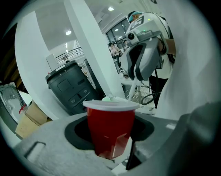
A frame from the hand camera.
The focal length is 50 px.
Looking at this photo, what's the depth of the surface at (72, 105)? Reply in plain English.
In this image, the depth of the surface at (72, 105) is roughly 0.637 metres.
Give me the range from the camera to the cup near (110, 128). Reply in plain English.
Measured from the camera, the cup near (110, 128) is 0.051 metres away.
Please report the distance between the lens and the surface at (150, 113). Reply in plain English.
In this image, the depth of the surface at (150, 113) is roughly 0.247 metres.
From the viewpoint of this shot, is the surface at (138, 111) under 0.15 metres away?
No.
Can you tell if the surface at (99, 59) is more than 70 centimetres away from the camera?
No.
